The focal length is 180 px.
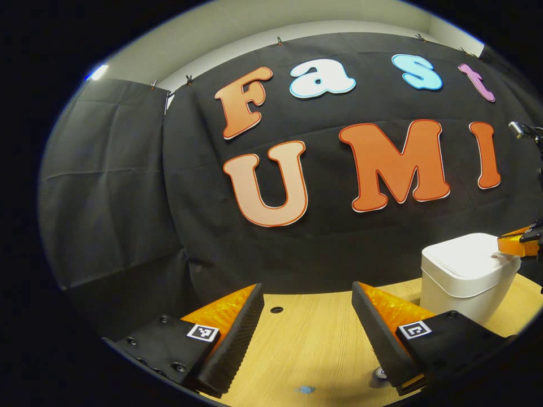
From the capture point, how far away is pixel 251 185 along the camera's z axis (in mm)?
623

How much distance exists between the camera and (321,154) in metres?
0.518

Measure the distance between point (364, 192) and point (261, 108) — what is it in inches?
19.52

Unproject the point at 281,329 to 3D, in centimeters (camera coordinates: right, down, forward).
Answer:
(0.9, 44.0, 43.0)

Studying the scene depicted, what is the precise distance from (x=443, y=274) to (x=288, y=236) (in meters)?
0.480

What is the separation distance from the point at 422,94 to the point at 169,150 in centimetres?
108.1

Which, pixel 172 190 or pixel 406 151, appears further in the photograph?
pixel 172 190

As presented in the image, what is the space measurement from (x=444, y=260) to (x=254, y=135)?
679 millimetres

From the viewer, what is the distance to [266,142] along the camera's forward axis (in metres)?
0.588

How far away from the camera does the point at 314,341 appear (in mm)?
344

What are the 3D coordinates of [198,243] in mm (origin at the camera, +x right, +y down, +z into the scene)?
(-309, 186, 698)

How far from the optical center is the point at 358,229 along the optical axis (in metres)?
0.507

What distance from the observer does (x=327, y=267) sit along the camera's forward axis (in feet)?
1.854

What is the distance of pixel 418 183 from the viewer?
41.2 centimetres

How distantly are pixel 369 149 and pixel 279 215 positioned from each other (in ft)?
1.216

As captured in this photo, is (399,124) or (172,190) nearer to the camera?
(399,124)

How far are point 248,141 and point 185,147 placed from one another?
1.070 feet

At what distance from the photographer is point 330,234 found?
1.786ft

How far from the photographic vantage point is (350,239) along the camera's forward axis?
1.714 ft

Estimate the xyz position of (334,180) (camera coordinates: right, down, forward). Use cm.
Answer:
(18.5, -7.9, 51.4)
